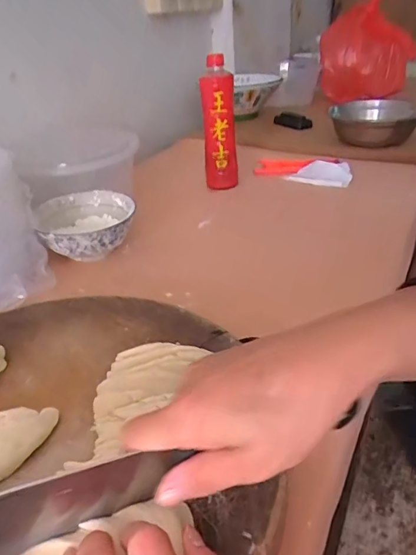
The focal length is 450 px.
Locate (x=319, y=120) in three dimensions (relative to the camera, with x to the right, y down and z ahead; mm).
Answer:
(274, -387, 1097)

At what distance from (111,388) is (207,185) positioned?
0.597 m

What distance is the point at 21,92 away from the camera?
80.9 cm

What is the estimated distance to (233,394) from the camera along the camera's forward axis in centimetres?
20.6

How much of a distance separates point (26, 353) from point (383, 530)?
0.965 m

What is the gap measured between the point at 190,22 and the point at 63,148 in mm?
452

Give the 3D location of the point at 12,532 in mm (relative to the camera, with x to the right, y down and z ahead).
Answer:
(-112, 146, 254)

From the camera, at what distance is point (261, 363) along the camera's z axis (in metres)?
0.216

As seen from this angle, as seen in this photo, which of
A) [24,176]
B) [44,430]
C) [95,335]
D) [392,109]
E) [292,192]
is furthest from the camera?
[392,109]

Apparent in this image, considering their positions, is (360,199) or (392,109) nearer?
(360,199)

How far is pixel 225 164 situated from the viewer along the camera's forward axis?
0.830m

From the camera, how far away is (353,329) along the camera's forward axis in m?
0.220

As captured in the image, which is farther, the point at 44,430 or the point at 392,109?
the point at 392,109

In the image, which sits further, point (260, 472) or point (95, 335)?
point (95, 335)

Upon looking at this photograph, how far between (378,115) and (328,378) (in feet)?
3.393

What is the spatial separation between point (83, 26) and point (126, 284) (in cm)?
77.3

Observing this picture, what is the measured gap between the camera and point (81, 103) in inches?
33.71

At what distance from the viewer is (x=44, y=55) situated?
809mm

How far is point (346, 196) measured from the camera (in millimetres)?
846

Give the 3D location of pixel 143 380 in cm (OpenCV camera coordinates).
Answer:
(-5.0, 8.0, 34.3)

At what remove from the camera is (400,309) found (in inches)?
9.14

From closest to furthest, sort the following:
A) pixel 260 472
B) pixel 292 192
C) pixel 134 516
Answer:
1. pixel 260 472
2. pixel 134 516
3. pixel 292 192

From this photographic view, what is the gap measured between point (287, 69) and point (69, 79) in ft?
2.820
